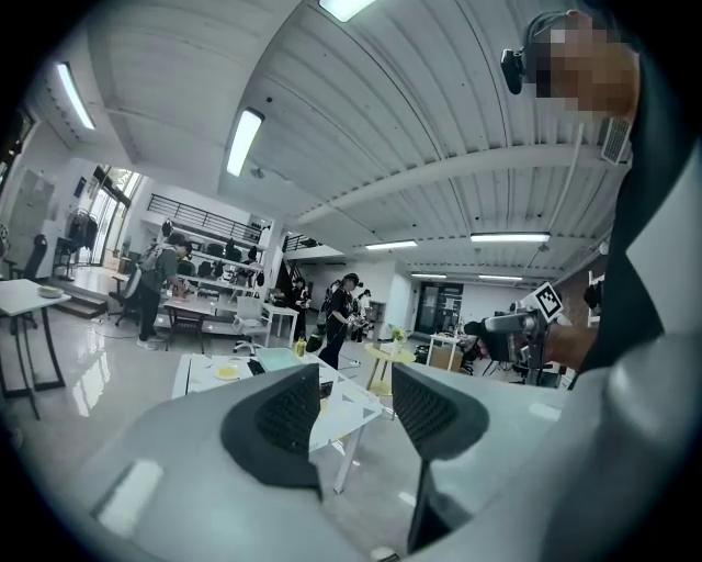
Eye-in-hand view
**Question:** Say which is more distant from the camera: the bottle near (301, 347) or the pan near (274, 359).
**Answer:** Out of the bottle near (301, 347) and the pan near (274, 359), the one further from the camera is the bottle.

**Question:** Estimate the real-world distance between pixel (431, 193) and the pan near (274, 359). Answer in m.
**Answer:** Taking depth into account, pixel (431, 193) and the pan near (274, 359) are 2.6 m apart.

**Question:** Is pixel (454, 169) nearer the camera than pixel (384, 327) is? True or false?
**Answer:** true

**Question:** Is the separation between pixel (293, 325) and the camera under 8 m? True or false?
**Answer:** true

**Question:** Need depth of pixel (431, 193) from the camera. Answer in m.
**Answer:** Pixel (431, 193) appears at a camera distance of 2.1 m.

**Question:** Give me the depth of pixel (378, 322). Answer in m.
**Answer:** Measured from the camera, pixel (378, 322) is 5.1 m away.

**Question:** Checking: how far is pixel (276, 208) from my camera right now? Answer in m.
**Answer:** The range from the camera to pixel (276, 208) is 3.4 m.

